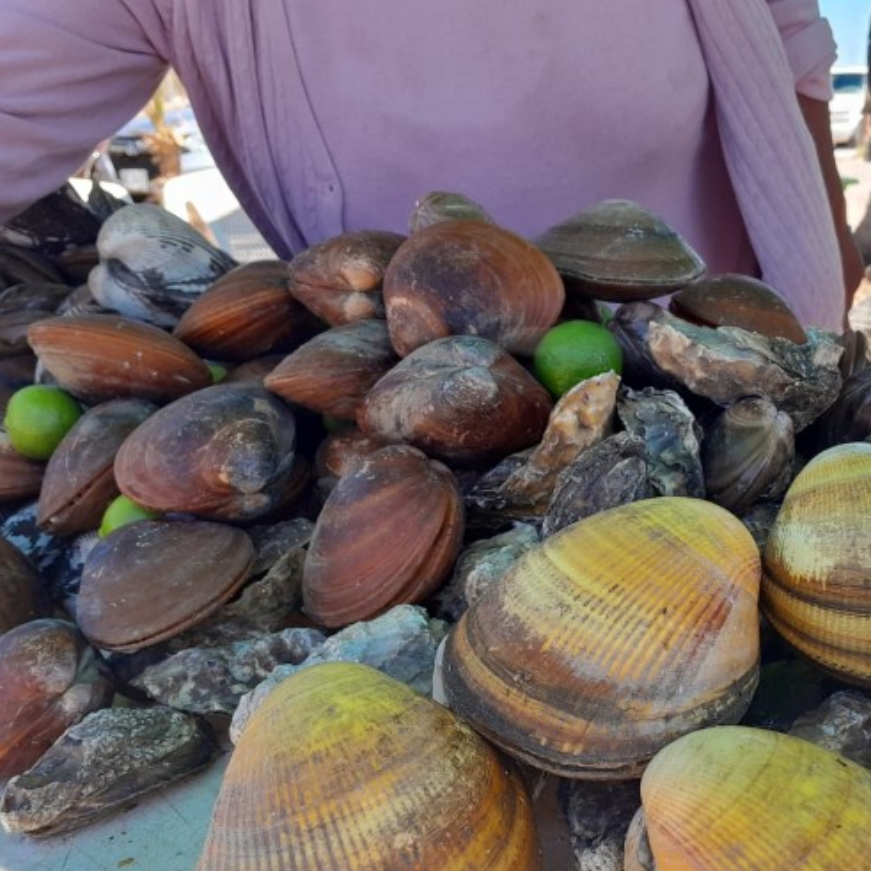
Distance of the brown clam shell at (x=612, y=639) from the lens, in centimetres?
45.7 centimetres
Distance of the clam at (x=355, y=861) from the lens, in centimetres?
43.1 centimetres
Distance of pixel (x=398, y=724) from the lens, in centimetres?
45.8 centimetres
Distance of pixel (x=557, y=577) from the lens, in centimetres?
47.2 centimetres
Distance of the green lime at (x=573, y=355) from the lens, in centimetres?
60.2 centimetres
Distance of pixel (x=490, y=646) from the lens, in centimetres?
46.9 centimetres
